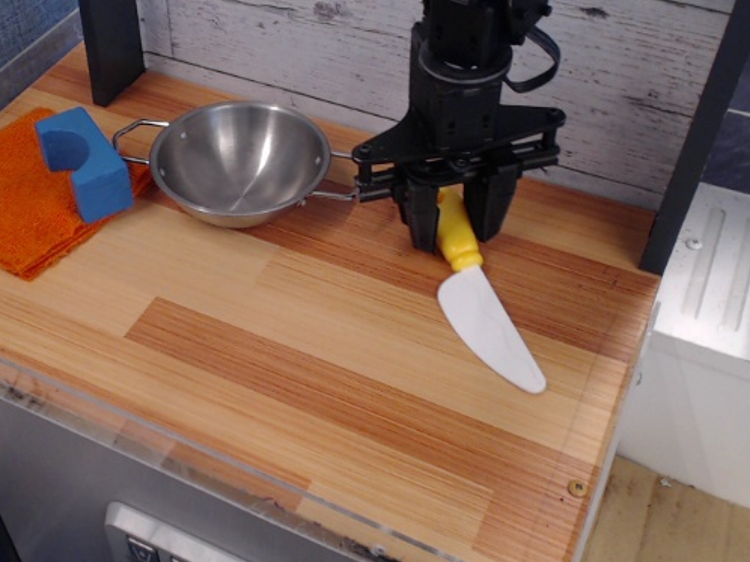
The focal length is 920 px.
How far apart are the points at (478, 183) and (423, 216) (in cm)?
4.0
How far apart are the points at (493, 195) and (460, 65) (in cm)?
7.9
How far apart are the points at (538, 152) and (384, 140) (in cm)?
7.8
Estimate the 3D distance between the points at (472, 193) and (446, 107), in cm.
8.2
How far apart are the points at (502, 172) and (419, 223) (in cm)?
4.6
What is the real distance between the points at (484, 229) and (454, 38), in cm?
11.9
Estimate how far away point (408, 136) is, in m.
0.435
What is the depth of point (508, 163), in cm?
43.8
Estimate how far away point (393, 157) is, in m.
0.426
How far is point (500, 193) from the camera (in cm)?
44.8
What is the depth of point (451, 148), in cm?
42.4
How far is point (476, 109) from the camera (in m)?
0.411
